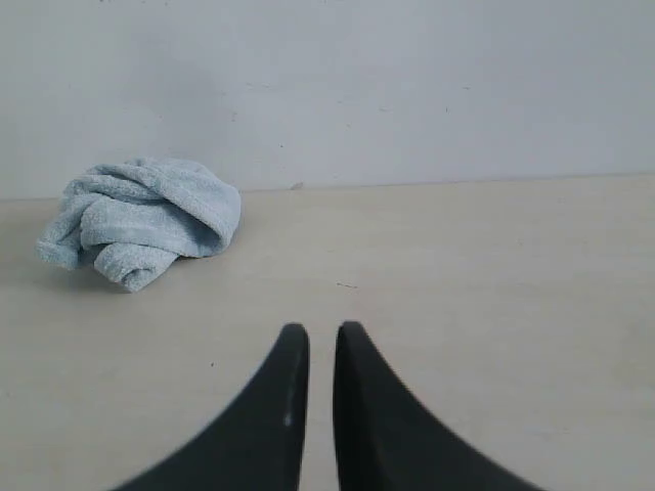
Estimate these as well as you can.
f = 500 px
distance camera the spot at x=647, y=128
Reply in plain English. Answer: Seen from the camera, the spot at x=647, y=128 lies at a depth of 58.6 centimetres.
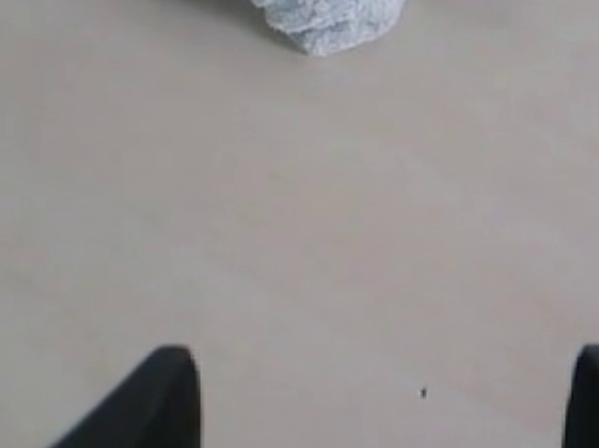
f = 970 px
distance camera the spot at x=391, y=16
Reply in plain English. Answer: Seen from the camera, the spot at x=391, y=16 lies at a depth of 40.5 centimetres.
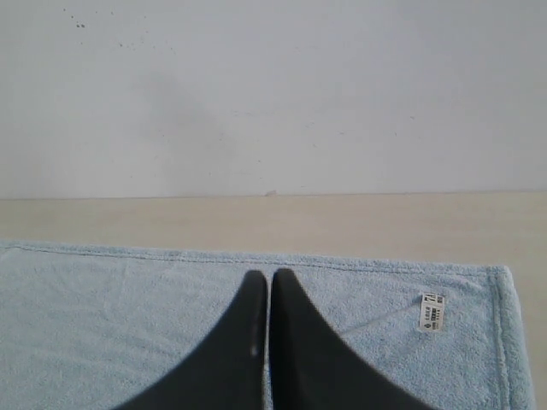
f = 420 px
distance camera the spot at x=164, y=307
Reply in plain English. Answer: Seen from the camera, the spot at x=164, y=307 lies at a depth of 49.1 centimetres.
